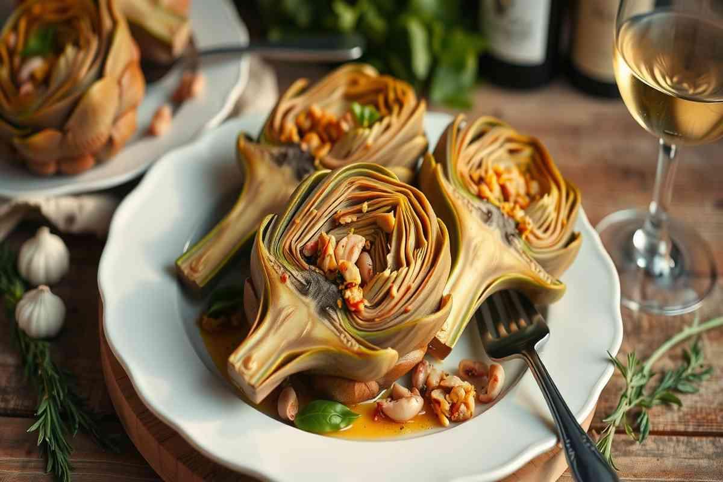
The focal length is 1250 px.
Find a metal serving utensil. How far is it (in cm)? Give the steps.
Position in the image: (268, 52)
Edges: (142, 65), (364, 43)
Span in pixels = sqrt((364 - 142)**2 + (65 - 43)**2) = 223 px
Real span ~ 13.1 cm
Depth = focal length * real span / span in pixels = 1250 * 13.1 / 223 = 73.4 cm
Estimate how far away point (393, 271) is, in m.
0.524
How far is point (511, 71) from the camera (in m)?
0.764
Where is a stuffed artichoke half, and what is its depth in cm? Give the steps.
Position in the image: (313, 146)
Edges: (176, 261), (404, 83)
Span in pixels = sqrt((404 - 176)**2 + (261 - 83)**2) = 289 px
Real span ~ 13.9 cm
Depth = focal length * real span / span in pixels = 1250 * 13.9 / 289 = 60.1 cm
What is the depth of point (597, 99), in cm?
76.6
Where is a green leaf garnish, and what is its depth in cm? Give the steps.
Position in the image: (325, 417)
Edges: (293, 420), (358, 415)
Span in pixels = sqrt((358 - 293)**2 + (420 - 415)**2) = 65 px
Real span ~ 2.8 cm
Depth = focal length * real span / span in pixels = 1250 * 2.8 / 65 = 53.8 cm
